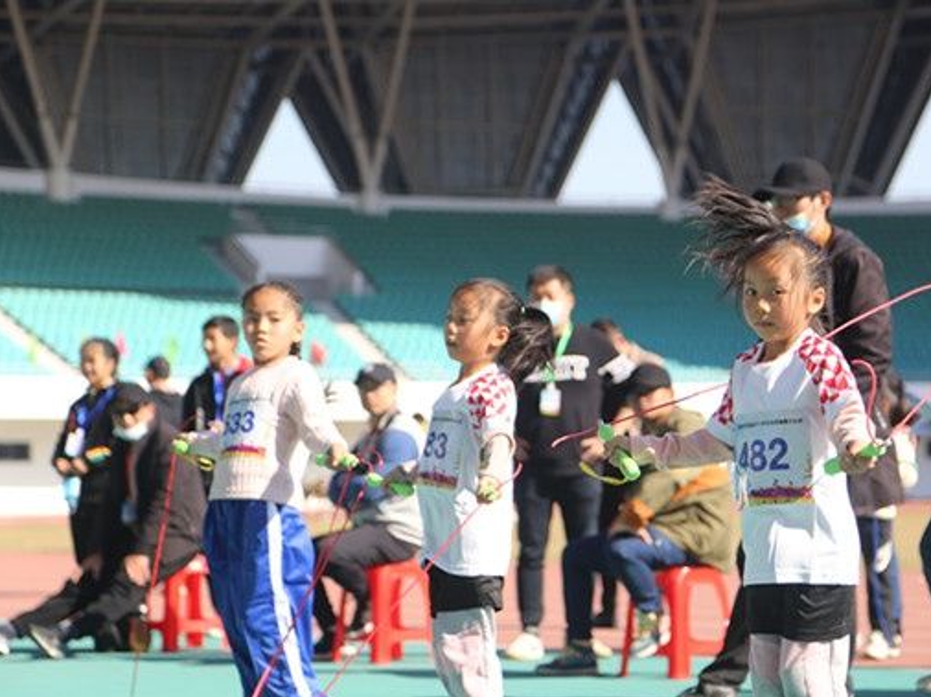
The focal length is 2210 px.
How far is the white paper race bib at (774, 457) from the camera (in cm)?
547.7
